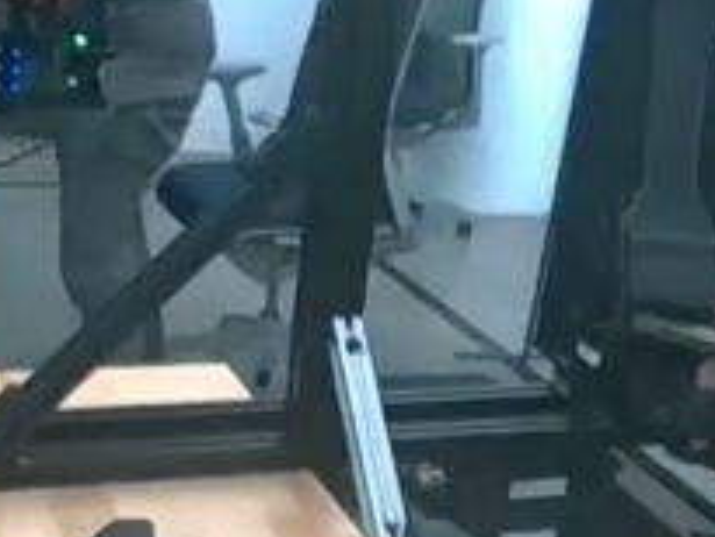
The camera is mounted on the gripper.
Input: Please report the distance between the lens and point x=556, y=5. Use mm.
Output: About 3818 mm.
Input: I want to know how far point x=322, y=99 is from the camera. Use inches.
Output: Approximately 26.6 in.
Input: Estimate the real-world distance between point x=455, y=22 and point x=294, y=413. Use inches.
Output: About 132.6 in, straight-line.
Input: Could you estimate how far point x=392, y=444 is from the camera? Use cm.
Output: The camera is 77.1 cm from point x=392, y=444.
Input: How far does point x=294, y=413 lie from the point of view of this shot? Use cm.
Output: Estimated at 74.3 cm.
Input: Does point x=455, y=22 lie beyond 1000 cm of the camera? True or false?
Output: False.
